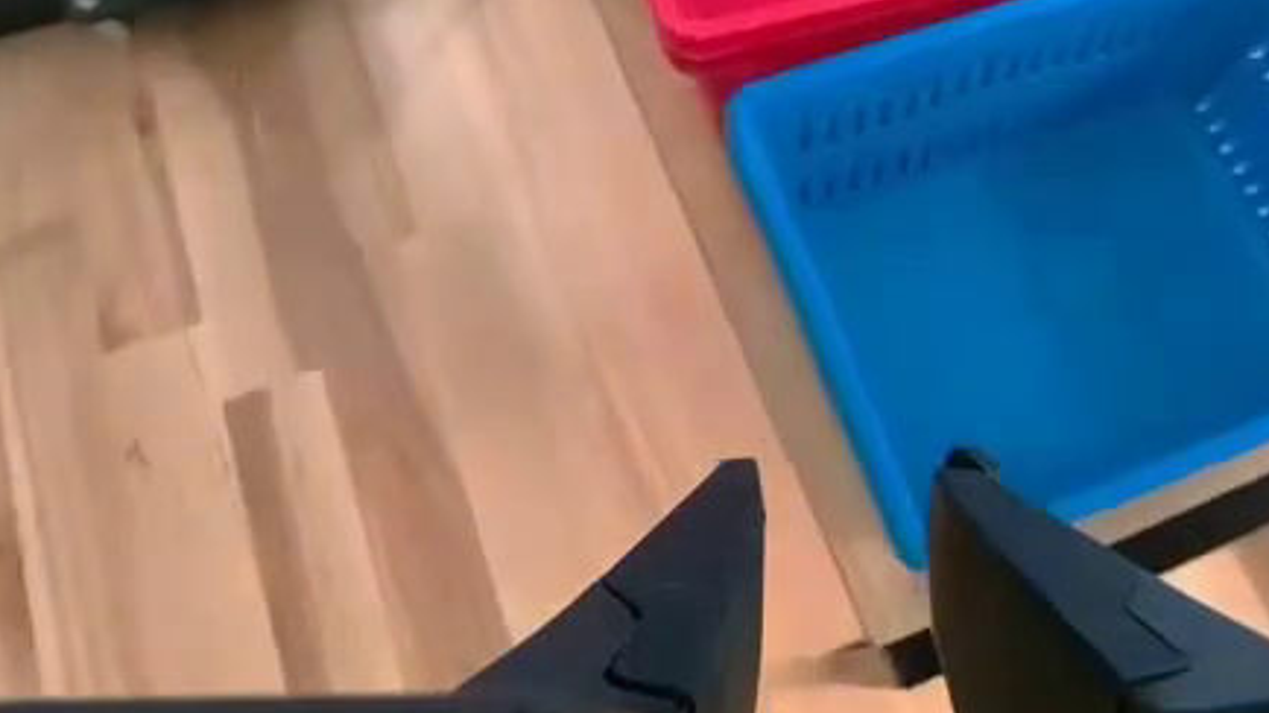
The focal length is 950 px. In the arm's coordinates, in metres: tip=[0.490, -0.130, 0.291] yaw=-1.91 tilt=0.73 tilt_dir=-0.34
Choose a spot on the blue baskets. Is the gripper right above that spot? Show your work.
Blue baskets: pixel (1124, 191)
Spot straight below the gripper: (791, 650)
Offset right in the picture ≈ 0.099 m
Offset up in the picture ≈ 0.127 m
Picture right, in the arm's axes = (cos(yaw), sin(yaw)) = (cos(-1.91), sin(-1.91)) = (-0.333, -0.943)
Picture up, in the arm's axes = (-sin(yaw), cos(yaw)) = (0.943, -0.333)
Move = offset right · picture right + offset up · picture up = 0.099 · (-0.333, -0.943) + 0.127 · (0.943, -0.333) = (0.087, -0.136) m
New position = tip + move = (0.490, -0.130) + (0.087, -0.136) = (0.577, -0.266) m
Length of the move = √(0.087² + (-0.136)²) = 0.161 m
Lined up (within 0.02 m)? 0.161 ≥ 0.02, so no
